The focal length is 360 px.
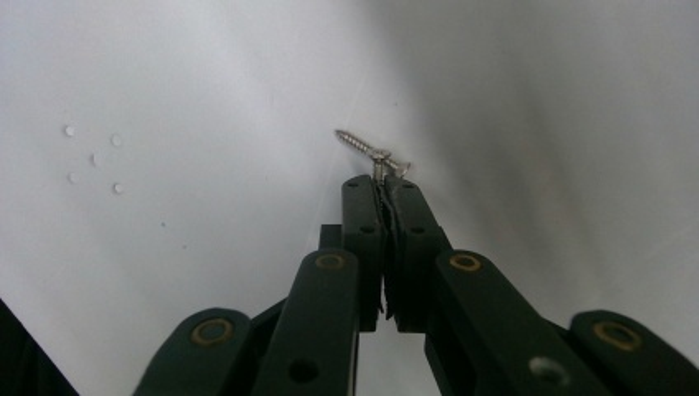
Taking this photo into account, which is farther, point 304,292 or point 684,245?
point 684,245

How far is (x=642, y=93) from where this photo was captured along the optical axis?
106mm

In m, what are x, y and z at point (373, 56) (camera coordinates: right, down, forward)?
(0.007, -0.041, 0.105)

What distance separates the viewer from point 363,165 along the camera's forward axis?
0.11 metres

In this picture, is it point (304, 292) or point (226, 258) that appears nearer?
point (304, 292)

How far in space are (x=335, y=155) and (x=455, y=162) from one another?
0.122ft

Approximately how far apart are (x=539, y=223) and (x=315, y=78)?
3.30 inches

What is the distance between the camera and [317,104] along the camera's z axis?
0.11m

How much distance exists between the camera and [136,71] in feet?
0.35

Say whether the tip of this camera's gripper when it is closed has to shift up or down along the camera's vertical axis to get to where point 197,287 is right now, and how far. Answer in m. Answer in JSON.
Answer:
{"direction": "down", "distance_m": 0.024}

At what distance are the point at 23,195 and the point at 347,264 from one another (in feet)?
0.38

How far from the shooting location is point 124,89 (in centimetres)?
10.8

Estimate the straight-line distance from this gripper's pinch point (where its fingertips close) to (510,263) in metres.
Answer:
0.05

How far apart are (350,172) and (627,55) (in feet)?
0.29

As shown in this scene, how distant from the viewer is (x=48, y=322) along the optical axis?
124 mm

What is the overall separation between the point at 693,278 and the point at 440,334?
10.5cm

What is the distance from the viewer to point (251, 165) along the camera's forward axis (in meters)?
0.11

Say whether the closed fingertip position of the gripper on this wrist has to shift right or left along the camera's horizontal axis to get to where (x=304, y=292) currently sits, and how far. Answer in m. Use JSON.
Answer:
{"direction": "left", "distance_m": 0.017}

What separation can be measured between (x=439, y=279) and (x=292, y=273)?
6.2 cm

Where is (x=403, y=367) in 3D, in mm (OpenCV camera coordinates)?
(19, 59, 125)

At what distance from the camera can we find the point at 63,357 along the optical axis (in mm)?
126

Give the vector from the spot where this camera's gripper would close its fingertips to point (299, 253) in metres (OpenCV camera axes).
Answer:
(-0.025, 0.012, 0.005)

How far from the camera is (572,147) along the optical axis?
10.9 cm

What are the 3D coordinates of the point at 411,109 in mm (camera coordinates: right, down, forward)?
(19, -27, 108)
